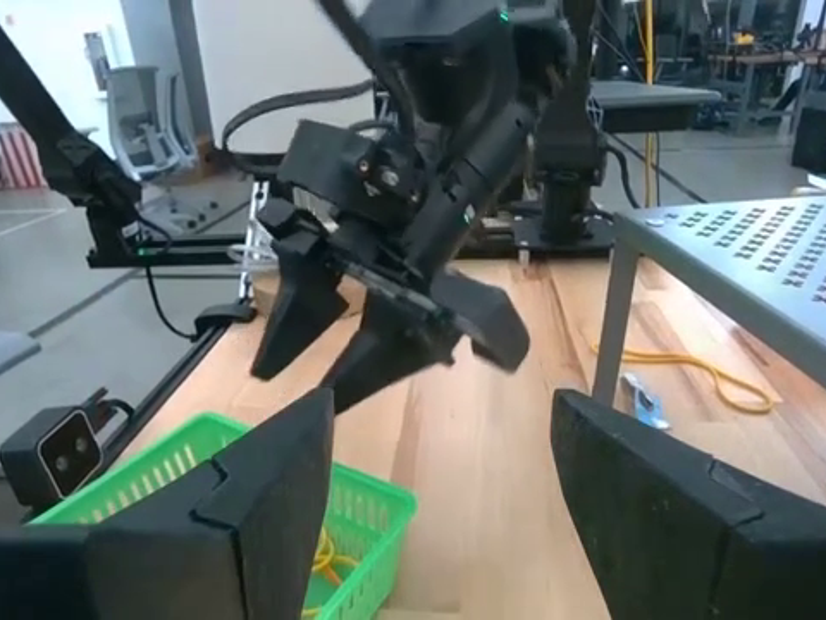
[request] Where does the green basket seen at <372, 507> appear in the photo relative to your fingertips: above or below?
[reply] The green basket seen at <372, 507> appears below the fingertips in the photo.
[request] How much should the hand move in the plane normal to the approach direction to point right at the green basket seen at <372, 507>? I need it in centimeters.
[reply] Go 2.4 centimeters left and 12.8 centimeters down.
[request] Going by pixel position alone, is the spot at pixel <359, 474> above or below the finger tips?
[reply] In the frame, the spot at pixel <359, 474> is below the finger tips.
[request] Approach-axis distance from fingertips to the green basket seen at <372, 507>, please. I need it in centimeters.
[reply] That'd be 12.6 centimeters.
